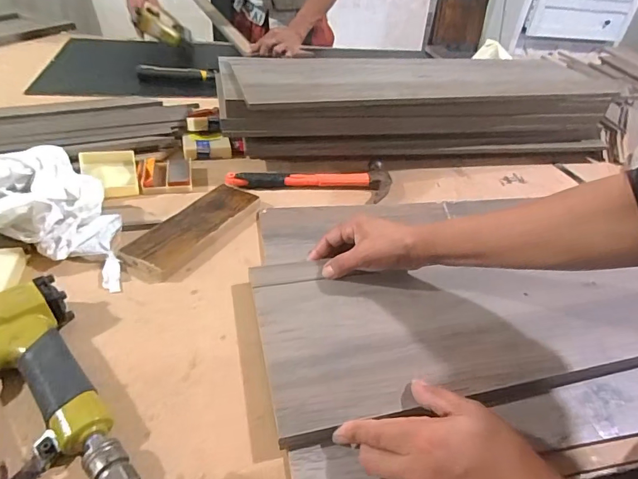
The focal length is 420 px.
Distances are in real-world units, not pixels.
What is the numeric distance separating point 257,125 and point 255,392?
1.270 ft

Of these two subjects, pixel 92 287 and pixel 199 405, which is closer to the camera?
pixel 199 405

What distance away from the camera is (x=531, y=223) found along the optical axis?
1.188 ft

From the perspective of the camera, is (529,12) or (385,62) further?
(529,12)

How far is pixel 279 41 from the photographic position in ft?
3.49

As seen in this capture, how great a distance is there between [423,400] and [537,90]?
0.60 meters

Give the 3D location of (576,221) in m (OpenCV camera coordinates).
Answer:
(0.216, -0.015, 0.341)

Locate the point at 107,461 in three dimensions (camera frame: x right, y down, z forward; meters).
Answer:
(-0.145, 0.152, 0.291)

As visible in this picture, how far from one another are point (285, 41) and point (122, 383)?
3.151 ft

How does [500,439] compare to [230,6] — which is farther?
[230,6]

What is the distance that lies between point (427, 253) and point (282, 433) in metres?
0.21

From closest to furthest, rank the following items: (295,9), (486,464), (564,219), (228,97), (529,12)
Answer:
(486,464) < (564,219) < (228,97) < (295,9) < (529,12)

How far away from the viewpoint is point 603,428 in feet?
1.16

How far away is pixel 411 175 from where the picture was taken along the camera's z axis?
70.0 cm

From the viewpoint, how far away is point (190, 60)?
3.371ft

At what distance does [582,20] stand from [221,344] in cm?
277.8

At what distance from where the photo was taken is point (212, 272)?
1.571 ft

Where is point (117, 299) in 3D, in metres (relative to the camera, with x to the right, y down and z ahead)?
(-0.208, 0.062, 0.437)

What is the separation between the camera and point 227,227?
527mm

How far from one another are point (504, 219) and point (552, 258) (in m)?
0.05

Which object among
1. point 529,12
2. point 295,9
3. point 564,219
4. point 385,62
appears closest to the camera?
point 564,219

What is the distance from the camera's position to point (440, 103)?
64.7 centimetres

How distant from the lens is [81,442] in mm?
304
